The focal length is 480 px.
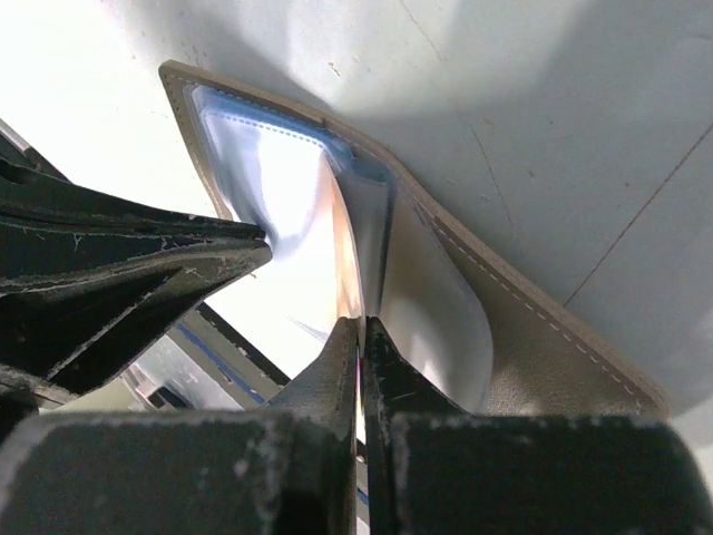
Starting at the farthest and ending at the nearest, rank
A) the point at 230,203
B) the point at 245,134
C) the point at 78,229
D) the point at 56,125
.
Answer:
1. the point at 56,125
2. the point at 230,203
3. the point at 245,134
4. the point at 78,229

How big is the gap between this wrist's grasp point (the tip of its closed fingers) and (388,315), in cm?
1.4

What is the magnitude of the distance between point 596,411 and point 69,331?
15.1 centimetres

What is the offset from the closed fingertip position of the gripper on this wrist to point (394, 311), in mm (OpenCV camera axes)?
(11, -3, 8)

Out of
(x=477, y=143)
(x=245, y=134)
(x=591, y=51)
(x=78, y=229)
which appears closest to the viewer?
(x=591, y=51)

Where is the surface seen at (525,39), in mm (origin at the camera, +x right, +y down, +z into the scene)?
(29, -39, 81)

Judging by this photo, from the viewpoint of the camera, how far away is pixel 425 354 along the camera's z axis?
156 millimetres

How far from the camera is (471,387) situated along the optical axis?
148mm

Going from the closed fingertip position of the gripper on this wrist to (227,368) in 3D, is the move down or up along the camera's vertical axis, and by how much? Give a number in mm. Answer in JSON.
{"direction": "down", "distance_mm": 60}

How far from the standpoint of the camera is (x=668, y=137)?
0.248 feet

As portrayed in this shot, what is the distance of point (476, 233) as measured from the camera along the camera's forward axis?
116 millimetres

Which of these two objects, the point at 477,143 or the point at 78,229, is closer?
the point at 477,143

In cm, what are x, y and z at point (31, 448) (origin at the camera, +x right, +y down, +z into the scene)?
(-2.3, 1.3, 3.4)

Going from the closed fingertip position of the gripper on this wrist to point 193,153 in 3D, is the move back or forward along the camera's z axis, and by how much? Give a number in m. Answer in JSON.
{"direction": "forward", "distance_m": 0.022}

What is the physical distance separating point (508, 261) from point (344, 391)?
0.175ft

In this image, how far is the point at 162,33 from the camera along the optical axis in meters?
0.15

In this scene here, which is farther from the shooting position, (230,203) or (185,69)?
(230,203)

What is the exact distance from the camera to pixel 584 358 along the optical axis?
11.5 centimetres

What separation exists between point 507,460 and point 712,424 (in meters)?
0.10

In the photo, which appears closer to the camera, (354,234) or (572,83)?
(572,83)

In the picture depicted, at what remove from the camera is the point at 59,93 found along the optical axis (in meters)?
0.25

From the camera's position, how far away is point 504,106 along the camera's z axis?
0.299 feet

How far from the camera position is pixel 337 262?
16.6 cm

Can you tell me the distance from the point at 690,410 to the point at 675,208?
53 mm

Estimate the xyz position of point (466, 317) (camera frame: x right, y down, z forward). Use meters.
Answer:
(0.031, 0.014, 0.135)

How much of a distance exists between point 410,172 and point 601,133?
4.7 centimetres

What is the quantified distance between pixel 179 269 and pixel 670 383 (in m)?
0.14
